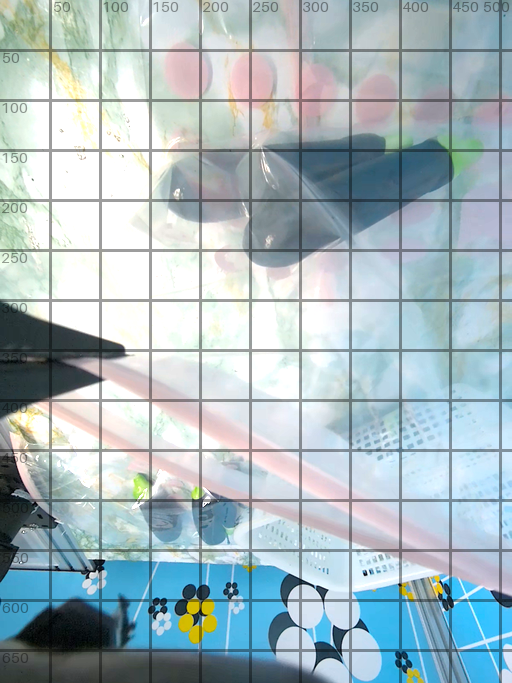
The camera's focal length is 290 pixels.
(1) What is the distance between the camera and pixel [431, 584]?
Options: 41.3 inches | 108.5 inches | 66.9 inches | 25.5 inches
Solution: 25.5 inches
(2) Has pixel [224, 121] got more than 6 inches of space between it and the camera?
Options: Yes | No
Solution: Yes
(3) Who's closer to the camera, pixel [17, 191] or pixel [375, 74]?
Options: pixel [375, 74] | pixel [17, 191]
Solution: pixel [375, 74]
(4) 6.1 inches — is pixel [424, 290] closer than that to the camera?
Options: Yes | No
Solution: No
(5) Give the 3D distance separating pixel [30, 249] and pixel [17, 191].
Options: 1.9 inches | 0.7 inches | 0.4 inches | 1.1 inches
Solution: 1.9 inches
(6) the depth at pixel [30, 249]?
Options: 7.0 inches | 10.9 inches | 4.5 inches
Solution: 10.9 inches
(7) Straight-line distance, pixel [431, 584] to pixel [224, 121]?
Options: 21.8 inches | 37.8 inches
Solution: 37.8 inches
